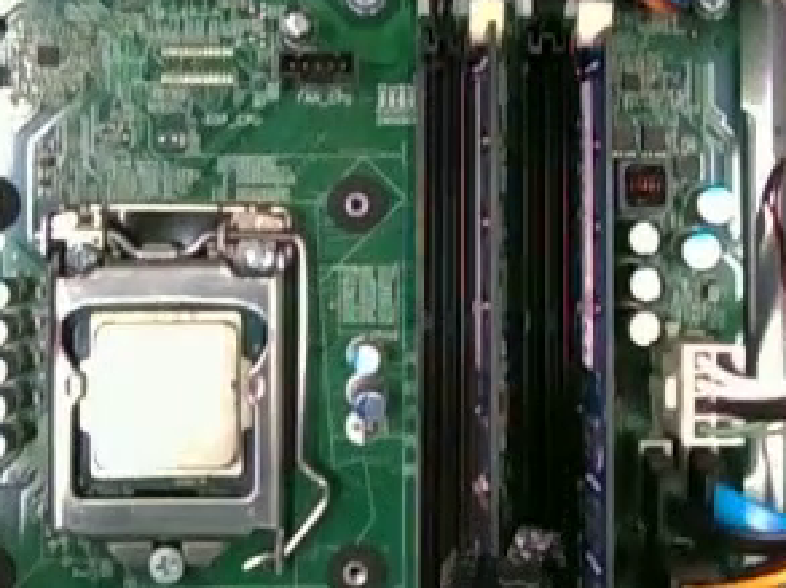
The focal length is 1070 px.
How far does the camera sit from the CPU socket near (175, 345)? 8.3 in.
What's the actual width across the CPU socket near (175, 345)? 1.9 in.
